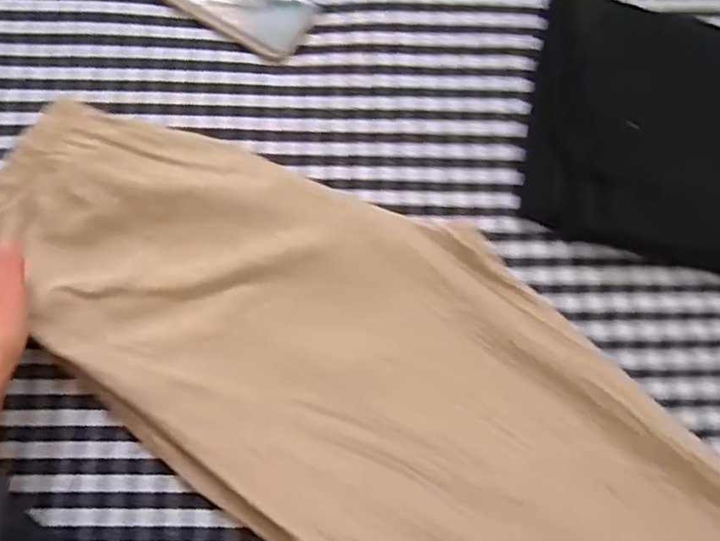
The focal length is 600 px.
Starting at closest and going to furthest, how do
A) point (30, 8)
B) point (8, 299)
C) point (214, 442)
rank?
point (8, 299) < point (214, 442) < point (30, 8)

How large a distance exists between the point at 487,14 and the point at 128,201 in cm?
39.7

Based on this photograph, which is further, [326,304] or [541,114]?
[541,114]

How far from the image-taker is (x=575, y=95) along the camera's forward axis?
561mm

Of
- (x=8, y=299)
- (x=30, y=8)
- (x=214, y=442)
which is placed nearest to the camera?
(x=8, y=299)

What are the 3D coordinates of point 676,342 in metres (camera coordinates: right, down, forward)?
(0.269, 0.060, 0.539)

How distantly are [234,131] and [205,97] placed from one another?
53 millimetres

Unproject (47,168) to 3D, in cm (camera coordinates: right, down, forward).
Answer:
(-26.8, -8.8, 49.6)

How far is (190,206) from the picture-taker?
0.509m

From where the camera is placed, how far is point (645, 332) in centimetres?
53.9

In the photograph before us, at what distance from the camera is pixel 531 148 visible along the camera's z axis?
566mm

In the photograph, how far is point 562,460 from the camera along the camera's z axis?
502mm

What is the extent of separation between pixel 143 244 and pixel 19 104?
0.201 metres

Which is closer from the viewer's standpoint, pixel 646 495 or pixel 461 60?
pixel 646 495

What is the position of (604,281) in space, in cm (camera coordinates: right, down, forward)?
(21.3, 0.8, 54.4)

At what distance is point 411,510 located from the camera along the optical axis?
0.488 metres

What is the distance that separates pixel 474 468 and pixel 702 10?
0.508 metres

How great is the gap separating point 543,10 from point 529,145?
15.6 centimetres

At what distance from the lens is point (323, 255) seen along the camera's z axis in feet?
1.699

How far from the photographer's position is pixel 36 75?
55.3 cm

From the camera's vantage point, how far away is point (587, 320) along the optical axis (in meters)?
0.538

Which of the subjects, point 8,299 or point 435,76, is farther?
point 435,76

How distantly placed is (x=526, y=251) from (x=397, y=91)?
193 mm
